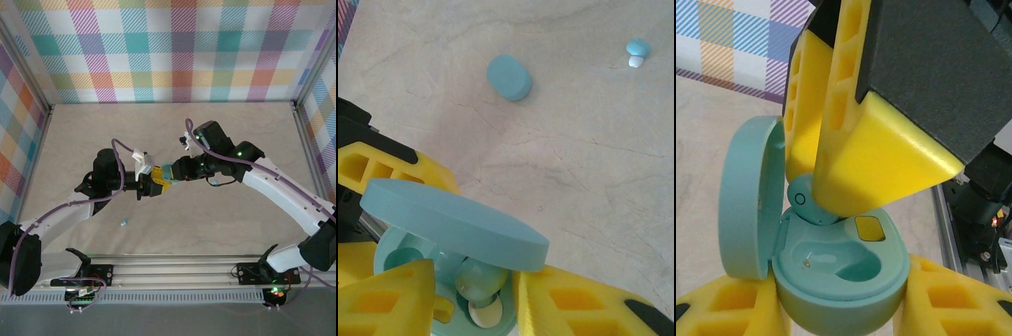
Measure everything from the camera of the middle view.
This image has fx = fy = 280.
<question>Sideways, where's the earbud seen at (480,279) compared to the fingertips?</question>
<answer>For the earbud seen at (480,279): 0.2 cm right.</answer>
